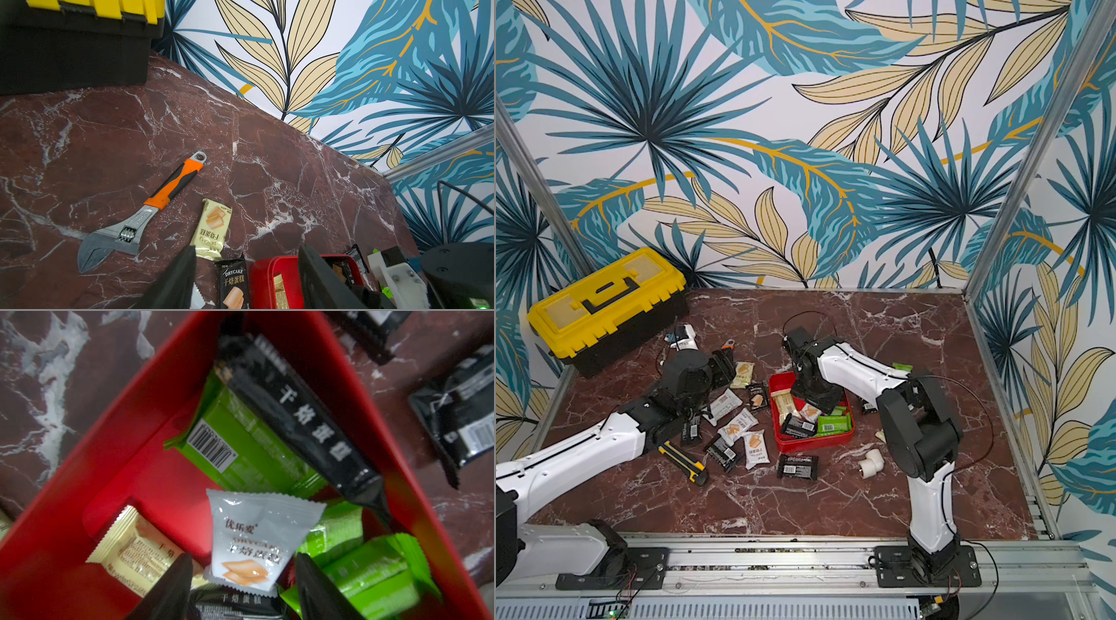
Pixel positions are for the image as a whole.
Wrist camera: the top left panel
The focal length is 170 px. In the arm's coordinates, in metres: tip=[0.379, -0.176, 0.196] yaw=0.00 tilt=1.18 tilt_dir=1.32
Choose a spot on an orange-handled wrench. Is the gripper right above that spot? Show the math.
Orange-handled wrench: pixel (139, 216)
Where the gripper would land: (173, 274)
Offset right in the image ≈ -0.058 m
Offset up in the image ≈ 0.057 m
Image right, in the arm's axes = (cos(yaw), sin(yaw)) = (cos(0.00), sin(0.00)) = (1.000, 0.000)
Image up, in the arm's axes = (-sin(yaw), cos(yaw)) = (0.000, 1.000)
Move = offset right × image right + offset up × image up = -0.058 × (1.000, 0.000) + 0.057 × (0.000, 1.000) = (-0.058, 0.057) m
New position = tip + move = (0.379, -0.176) + (-0.058, 0.057) = (0.321, -0.119) m
Length of the move = √((-0.058)² + 0.057²) = 0.081 m
Lined up (within 0.02 m)? 0.081 ≥ 0.02, so no
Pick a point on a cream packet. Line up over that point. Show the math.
Cream packet: pixel (214, 230)
Where the gripper would land: (173, 274)
Offset right in the image ≈ 0.042 m
Offset up in the image ≈ 0.052 m
Image right, in the arm's axes = (cos(yaw), sin(yaw)) = (cos(0.00), sin(0.00)) = (1.000, 0.000)
Image up, in the arm's axes = (-sin(yaw), cos(yaw)) = (0.000, 1.000)
Move = offset right × image right + offset up × image up = 0.042 × (1.000, 0.000) + 0.052 × (0.000, 1.000) = (0.042, 0.052) m
New position = tip + move = (0.379, -0.176) + (0.042, 0.052) = (0.421, -0.124) m
Length of the move = √(0.042² + 0.052²) = 0.067 m
Lined up before the move (within 0.02 m)? 0.067 ≥ 0.02, so no
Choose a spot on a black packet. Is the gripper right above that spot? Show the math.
Black packet: pixel (234, 280)
Where the gripper would land: (173, 274)
Offset right in the image ≈ 0.077 m
Offset up in the image ≈ -0.006 m
Image right, in the arm's axes = (cos(yaw), sin(yaw)) = (cos(0.00), sin(0.00)) = (1.000, 0.000)
Image up, in the arm's axes = (-sin(yaw), cos(yaw)) = (0.000, 1.000)
Move = offset right × image right + offset up × image up = 0.077 × (1.000, 0.000) + (-0.006) × (0.000, 1.000) = (0.077, -0.006) m
New position = tip + move = (0.379, -0.176) + (0.077, -0.006) = (0.456, -0.182) m
Length of the move = √(0.077² + (-0.006)²) = 0.077 m
Lined up (within 0.02 m)? 0.077 ≥ 0.02, so no
